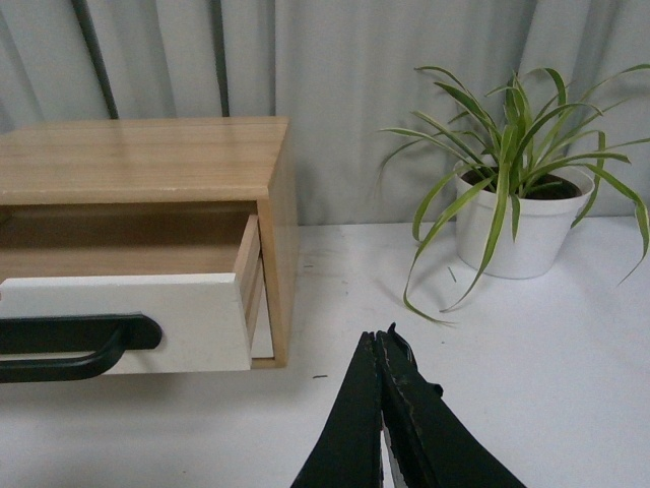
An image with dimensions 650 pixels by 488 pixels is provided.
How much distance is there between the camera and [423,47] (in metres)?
0.561

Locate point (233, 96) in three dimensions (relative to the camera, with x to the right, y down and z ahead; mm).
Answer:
(-132, -219, 577)

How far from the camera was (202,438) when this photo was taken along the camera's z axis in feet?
1.223

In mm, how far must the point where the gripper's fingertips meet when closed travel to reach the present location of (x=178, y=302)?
173

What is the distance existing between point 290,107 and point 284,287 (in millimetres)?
301

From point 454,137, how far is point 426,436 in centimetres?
59.7

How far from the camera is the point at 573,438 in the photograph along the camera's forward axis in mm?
365

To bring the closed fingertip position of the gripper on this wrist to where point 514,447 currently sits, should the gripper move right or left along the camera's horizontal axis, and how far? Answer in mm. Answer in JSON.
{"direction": "right", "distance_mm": 161}

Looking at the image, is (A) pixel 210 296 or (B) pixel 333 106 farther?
(B) pixel 333 106

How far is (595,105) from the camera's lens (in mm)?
580

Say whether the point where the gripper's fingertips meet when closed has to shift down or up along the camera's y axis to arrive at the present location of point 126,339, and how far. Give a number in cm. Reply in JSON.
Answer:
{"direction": "down", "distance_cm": 3.4}

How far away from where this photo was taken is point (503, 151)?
50.5cm

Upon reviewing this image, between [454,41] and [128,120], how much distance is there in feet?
1.533

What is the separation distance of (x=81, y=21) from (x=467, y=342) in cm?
64.4

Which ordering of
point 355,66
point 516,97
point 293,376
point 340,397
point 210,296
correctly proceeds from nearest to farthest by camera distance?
1. point 340,397
2. point 210,296
3. point 293,376
4. point 516,97
5. point 355,66

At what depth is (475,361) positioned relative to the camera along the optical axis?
44.7 centimetres

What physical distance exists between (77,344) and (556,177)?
59.6 cm

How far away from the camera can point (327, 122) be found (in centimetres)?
61.7

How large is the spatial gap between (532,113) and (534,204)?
0.185 m

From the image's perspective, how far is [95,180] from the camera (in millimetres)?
344

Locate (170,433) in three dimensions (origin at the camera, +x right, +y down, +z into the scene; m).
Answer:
(-0.146, 0.174, 0.378)

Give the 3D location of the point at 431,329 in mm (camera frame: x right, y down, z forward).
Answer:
(128, 98, 491)

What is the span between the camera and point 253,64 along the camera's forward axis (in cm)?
55.4

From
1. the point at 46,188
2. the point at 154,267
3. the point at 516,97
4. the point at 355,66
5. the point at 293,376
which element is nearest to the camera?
the point at 46,188

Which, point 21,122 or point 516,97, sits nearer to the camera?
point 516,97

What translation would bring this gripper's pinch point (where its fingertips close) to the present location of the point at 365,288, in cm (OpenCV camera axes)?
(4.8, 3.3, 46.7)

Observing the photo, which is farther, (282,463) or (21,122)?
(21,122)
